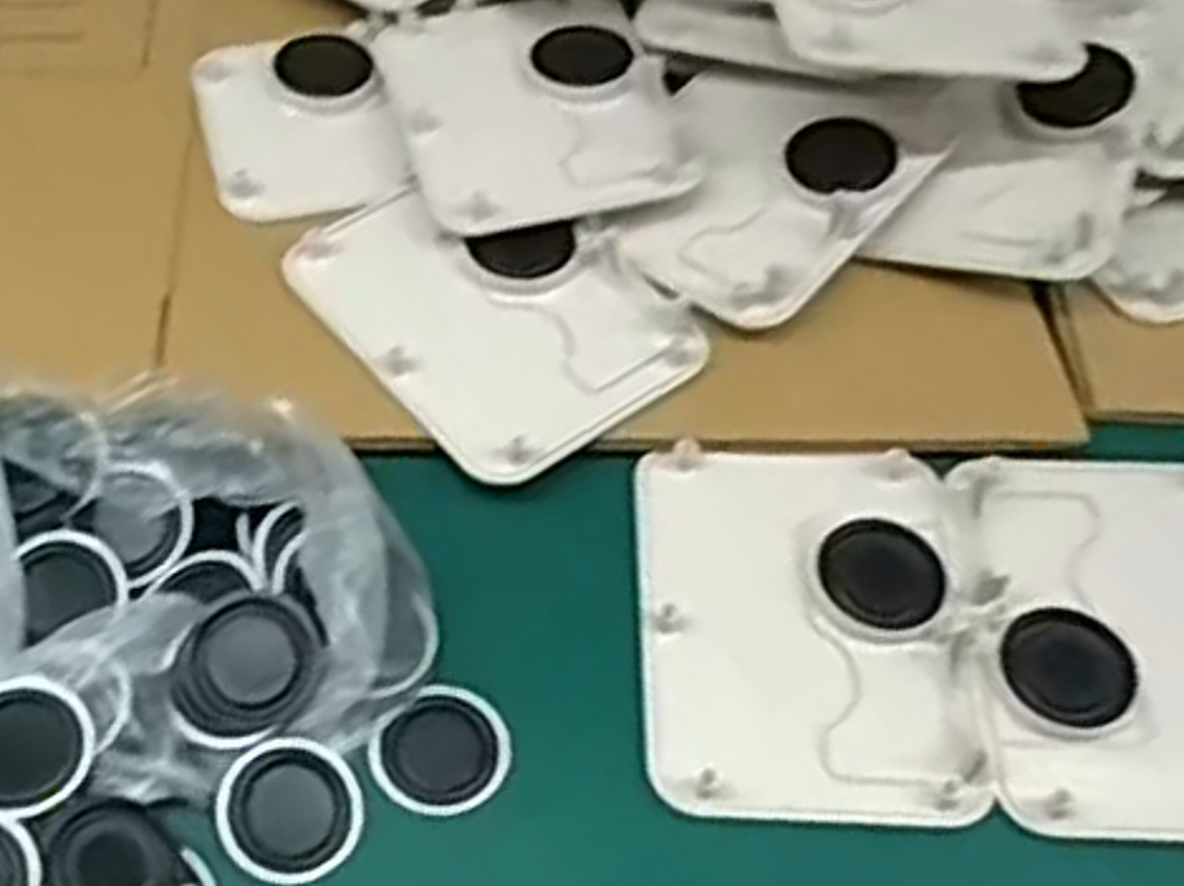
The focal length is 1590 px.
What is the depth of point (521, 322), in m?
0.531
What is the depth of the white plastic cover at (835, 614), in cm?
47.5
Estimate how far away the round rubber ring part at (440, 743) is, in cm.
45.5
